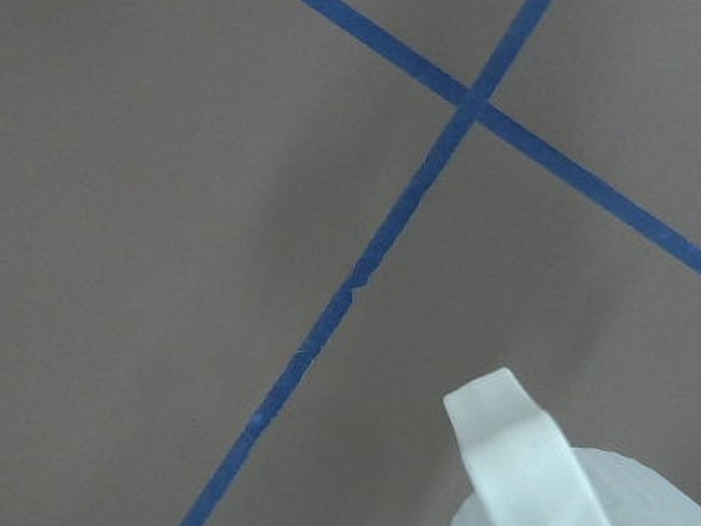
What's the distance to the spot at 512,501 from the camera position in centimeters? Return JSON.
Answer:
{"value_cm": 15.4}
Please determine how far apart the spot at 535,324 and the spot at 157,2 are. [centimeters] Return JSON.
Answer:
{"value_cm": 22.9}
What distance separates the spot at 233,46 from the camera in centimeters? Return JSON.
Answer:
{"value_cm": 37.4}
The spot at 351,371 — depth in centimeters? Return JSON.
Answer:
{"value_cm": 38.8}
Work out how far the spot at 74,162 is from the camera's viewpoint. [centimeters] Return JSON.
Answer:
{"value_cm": 38.7}
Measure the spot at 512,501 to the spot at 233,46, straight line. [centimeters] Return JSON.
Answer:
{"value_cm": 27.7}
